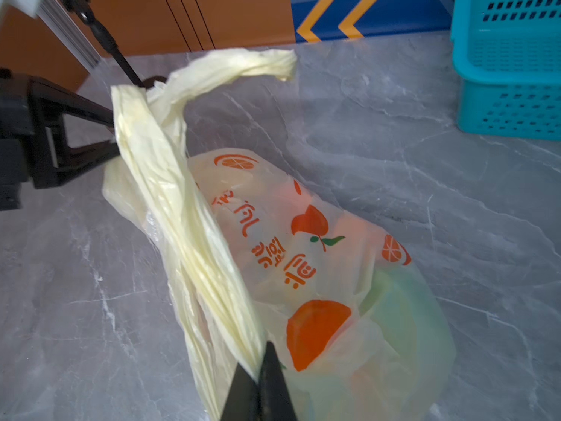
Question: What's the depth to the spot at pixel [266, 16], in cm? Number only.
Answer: 51.8

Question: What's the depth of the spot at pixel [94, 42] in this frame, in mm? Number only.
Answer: 668

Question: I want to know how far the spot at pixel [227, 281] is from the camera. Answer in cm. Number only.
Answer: 8.9

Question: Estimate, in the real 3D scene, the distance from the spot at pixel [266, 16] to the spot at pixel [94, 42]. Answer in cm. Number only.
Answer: 52.4

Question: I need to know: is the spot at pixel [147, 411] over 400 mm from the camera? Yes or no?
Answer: No.

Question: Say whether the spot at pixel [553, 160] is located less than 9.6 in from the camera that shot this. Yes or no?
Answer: No.

